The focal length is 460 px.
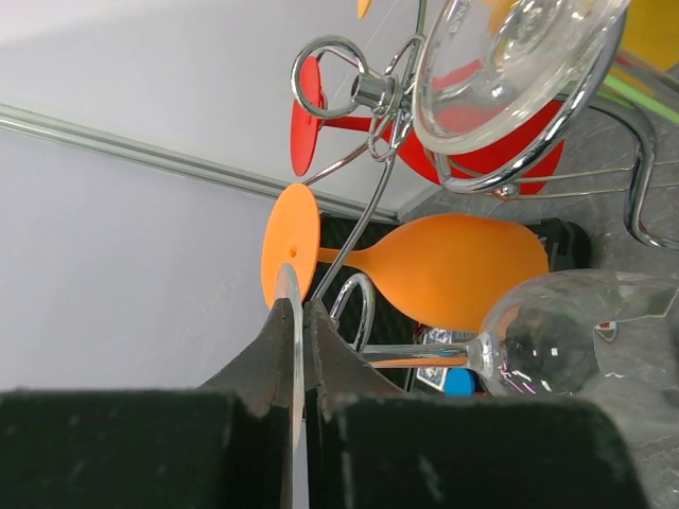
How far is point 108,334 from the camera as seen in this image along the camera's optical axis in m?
0.71

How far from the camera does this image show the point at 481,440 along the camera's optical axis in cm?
3.3

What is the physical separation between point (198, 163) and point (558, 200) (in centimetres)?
59.0

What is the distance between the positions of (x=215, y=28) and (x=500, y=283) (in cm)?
46.3

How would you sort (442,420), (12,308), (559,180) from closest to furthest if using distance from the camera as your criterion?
(442,420) → (559,180) → (12,308)

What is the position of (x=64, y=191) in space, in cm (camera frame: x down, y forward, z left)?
(-10.7, 73.7, 46.4)

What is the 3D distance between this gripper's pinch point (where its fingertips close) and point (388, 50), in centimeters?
49.7

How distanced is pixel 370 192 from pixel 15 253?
62.1 cm

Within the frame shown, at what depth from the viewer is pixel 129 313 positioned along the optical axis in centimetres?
73.0

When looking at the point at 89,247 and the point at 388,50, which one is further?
the point at 89,247

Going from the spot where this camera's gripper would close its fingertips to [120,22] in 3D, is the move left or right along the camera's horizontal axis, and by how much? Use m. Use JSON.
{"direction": "left", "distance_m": 0.259}

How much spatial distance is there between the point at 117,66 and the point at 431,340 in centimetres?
57.1

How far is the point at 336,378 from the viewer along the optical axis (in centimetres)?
8.3

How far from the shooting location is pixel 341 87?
62.7 centimetres

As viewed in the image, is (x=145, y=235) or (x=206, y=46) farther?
(x=145, y=235)

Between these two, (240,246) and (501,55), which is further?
(240,246)

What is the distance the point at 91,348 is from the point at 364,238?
0.46 m

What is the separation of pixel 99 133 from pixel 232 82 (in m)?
0.30

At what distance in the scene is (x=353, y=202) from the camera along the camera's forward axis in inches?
36.87

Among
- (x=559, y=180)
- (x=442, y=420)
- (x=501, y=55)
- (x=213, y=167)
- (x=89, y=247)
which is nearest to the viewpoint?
(x=442, y=420)

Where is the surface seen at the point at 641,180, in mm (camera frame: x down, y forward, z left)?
(-38, 249, -156)

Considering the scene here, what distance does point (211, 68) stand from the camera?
61.0 cm

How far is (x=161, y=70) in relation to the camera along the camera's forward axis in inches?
24.47

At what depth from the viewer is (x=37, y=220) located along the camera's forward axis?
27.92 inches

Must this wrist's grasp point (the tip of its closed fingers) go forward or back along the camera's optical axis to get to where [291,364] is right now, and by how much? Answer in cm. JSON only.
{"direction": "back", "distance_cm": 5.7}

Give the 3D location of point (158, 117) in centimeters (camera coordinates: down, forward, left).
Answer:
(-22.3, 72.2, 29.4)

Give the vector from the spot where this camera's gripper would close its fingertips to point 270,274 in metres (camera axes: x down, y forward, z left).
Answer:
(-0.005, 0.132, 0.030)
